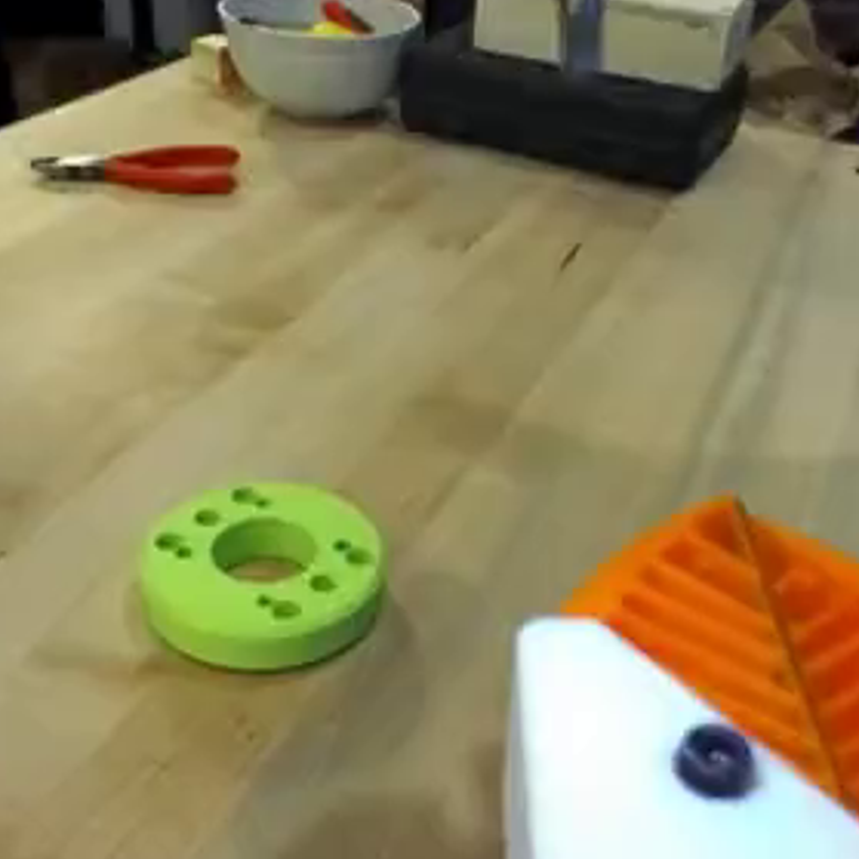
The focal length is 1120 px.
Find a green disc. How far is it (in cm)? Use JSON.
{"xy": [250, 620], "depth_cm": 37.8}
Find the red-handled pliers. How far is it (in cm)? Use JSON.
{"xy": [183, 170], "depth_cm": 73.6}
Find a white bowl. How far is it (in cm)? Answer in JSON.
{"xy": [321, 75], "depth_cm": 81.7}
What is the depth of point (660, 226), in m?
0.741
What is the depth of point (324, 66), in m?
0.810
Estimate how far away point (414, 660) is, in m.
0.398
